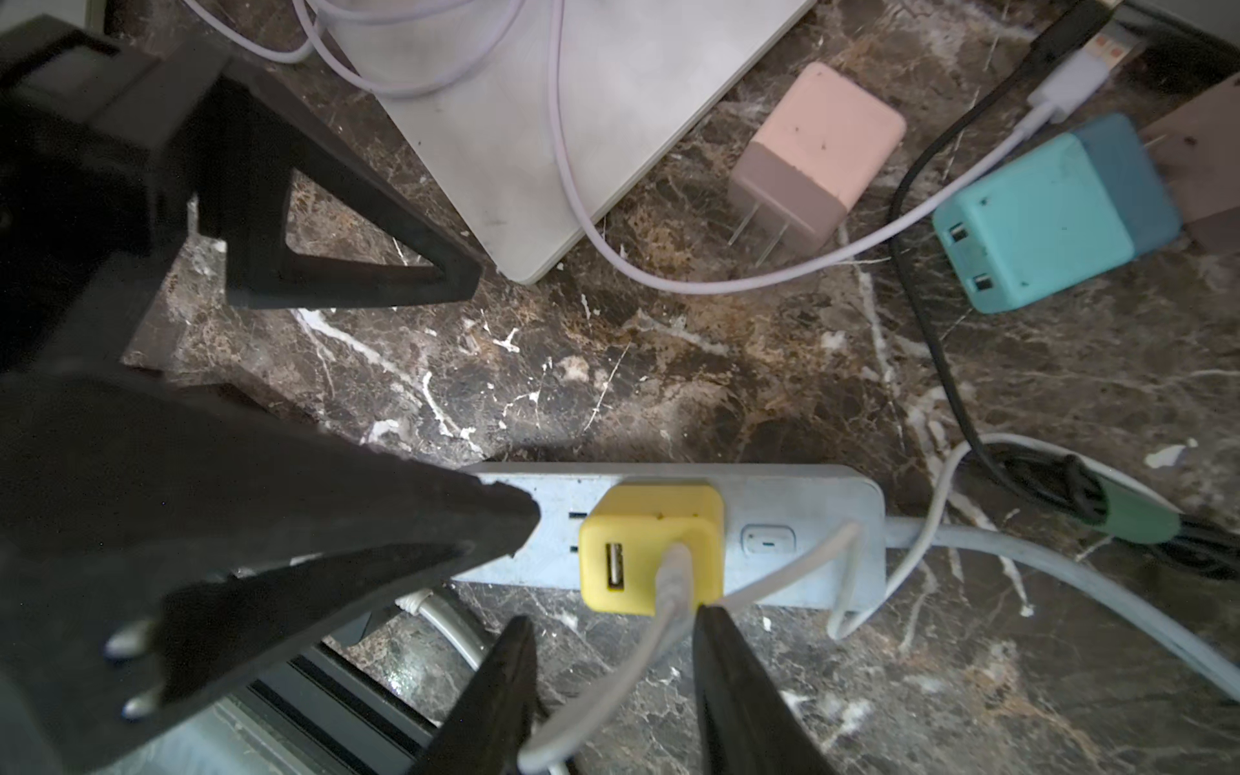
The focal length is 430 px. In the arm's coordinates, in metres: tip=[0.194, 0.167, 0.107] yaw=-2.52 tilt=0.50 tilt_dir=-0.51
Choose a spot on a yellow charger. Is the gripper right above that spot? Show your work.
Yellow charger: pixel (643, 518)
Where the gripper would land: (640, 581)
Error right in the image ≈ 0.000 m
Error up in the image ≈ 0.016 m
Image right, in the arm's axes = (cos(yaw), sin(yaw)) = (cos(-2.52), sin(-2.52)) = (-0.813, -0.582)
Image up, in the arm's axes = (-sin(yaw), cos(yaw)) = (0.582, -0.813)
Move = error right * image right + error up * image up = 0.000 * (-0.813, -0.582) + 0.016 * (0.582, -0.813) = (0.009, -0.013) m
New position = tip + move = (0.194, 0.167) + (0.009, -0.013) = (0.203, 0.154) m
Length of the move = sqrt(0.009^2 + (-0.013)^2) = 0.016 m
Lined up (within 0.02 m)? 0.016 < 0.02, so yes
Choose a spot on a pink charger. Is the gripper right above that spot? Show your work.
Pink charger: pixel (820, 149)
Where the gripper would land: (640, 581)
Error right in the image ≈ 0.052 m
Error up in the image ≈ 0.125 m
Image right, in the arm's axes = (cos(yaw), sin(yaw)) = (cos(-2.52), sin(-2.52)) = (-0.813, -0.582)
Image up, in the arm's axes = (-sin(yaw), cos(yaw)) = (0.582, -0.813)
Move = error right * image right + error up * image up = 0.052 * (-0.813, -0.582) + 0.125 * (0.582, -0.813) = (0.030, -0.132) m
New position = tip + move = (0.194, 0.167) + (0.030, -0.132) = (0.224, 0.035) m
Length of the move = sqrt(0.030^2 + (-0.132)^2) = 0.135 m
Lined up (within 0.02 m)? 0.135 >= 0.02, so no
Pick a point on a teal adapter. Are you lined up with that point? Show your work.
Teal adapter: pixel (1061, 216)
Where the gripper would land: (640, 581)
Error right in the image ≈ 0.121 m
Error up in the image ≈ 0.099 m
Image right, in the arm's axes = (cos(yaw), sin(yaw)) = (cos(-2.52), sin(-2.52)) = (-0.813, -0.582)
Image up, in the arm's axes = (-sin(yaw), cos(yaw)) = (0.582, -0.813)
Move = error right * image right + error up * image up = 0.121 * (-0.813, -0.582) + 0.099 * (0.582, -0.813) = (-0.041, -0.151) m
New position = tip + move = (0.194, 0.167) + (-0.041, -0.151) = (0.153, 0.016) m
Length of the move = sqrt((-0.041)^2 + (-0.151)^2) = 0.156 m
Lined up (within 0.02 m)? 0.156 >= 0.02, so no
